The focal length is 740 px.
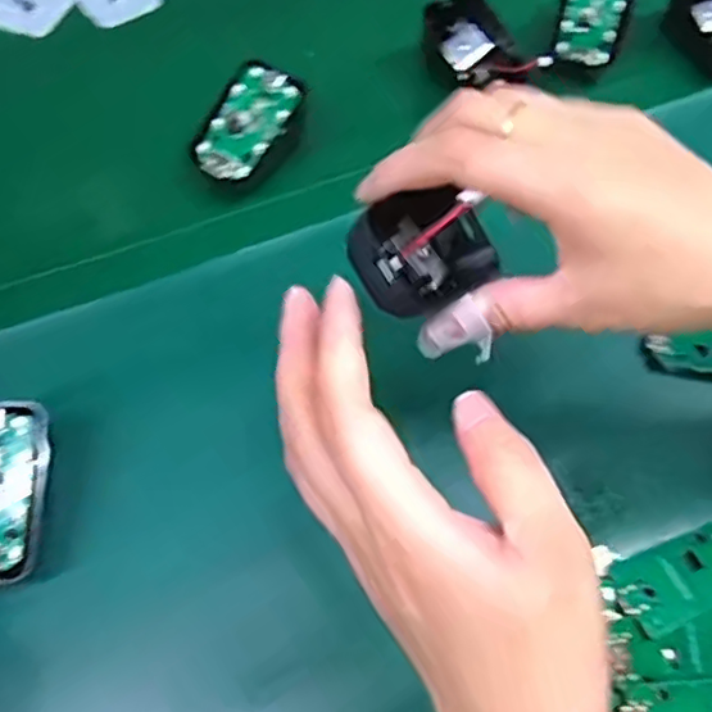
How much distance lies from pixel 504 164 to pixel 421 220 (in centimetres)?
5.5

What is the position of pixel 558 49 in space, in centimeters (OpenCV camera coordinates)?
(12.4, -18.8, 44.7)

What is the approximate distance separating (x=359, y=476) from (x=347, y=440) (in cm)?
1.0

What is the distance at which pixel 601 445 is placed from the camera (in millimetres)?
343

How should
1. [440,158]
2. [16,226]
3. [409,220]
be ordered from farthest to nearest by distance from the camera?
[16,226] > [409,220] > [440,158]

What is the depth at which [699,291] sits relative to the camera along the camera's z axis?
229 millimetres

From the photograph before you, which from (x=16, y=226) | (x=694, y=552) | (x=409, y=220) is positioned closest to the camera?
(x=409, y=220)

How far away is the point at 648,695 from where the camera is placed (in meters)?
0.284

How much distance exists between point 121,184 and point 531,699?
0.427m

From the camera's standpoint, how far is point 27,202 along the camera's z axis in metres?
0.479

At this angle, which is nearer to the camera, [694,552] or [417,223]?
[417,223]

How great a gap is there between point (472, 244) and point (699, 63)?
280 mm

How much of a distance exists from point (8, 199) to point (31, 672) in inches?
11.72

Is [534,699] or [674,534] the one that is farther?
[674,534]

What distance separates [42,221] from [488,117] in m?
0.336

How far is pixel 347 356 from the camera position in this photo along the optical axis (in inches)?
8.28

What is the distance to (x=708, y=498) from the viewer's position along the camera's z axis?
0.325 meters

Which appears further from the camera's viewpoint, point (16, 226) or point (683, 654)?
point (16, 226)

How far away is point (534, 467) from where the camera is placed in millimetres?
211

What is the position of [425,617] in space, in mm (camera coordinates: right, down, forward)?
(18, 68, 193)

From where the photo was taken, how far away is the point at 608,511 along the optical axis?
32.3 centimetres

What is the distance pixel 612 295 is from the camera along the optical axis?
234mm

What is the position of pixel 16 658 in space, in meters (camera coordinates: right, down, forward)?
(-0.138, 0.123, 0.305)
